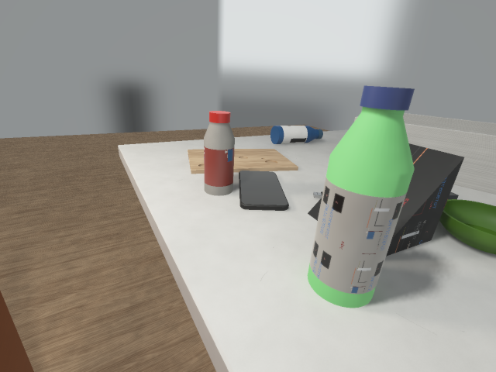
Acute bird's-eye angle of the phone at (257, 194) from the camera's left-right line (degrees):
87
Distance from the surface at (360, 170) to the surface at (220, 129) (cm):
23
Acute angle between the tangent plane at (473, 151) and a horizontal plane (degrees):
90
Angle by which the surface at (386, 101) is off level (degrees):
90
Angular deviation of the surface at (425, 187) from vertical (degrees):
45
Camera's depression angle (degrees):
23
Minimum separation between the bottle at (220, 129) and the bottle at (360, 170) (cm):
18
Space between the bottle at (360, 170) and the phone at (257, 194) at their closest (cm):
11
